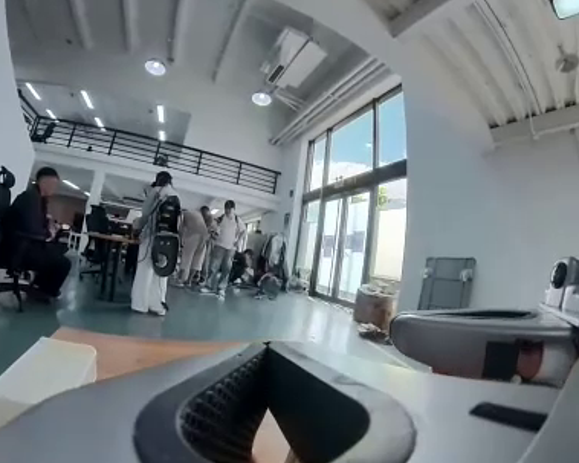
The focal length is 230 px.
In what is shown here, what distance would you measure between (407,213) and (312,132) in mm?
3949

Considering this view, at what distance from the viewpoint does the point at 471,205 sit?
2.56 metres

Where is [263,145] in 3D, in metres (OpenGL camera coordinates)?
(-0.816, 2.801, -7.223)

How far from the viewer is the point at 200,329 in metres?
2.19

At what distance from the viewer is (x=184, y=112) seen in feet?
19.59

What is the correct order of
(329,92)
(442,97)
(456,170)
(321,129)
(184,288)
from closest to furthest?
(442,97) < (456,170) < (184,288) < (329,92) < (321,129)

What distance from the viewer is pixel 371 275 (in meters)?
4.26

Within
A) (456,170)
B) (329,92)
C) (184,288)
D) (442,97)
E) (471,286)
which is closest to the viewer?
(442,97)

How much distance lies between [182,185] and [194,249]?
8.851 feet

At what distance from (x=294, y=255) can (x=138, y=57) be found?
7403 millimetres

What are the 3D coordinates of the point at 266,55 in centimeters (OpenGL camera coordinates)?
(-50.5, 459.5, -514.8)

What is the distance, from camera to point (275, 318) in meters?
3.21

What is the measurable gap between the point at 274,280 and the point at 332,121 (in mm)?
4239

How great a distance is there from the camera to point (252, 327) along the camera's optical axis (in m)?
2.66

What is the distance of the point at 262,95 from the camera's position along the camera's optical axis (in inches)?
218.42

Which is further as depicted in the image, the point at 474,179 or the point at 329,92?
the point at 329,92

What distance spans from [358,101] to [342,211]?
8.349 ft

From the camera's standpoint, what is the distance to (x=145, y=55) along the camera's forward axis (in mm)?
4965

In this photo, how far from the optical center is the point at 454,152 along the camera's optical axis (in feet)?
9.24

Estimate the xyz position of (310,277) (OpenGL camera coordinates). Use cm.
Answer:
(53.3, -112.6, -561.8)

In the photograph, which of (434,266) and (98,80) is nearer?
(434,266)

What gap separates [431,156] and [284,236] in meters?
4.31

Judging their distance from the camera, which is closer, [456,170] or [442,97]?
[442,97]
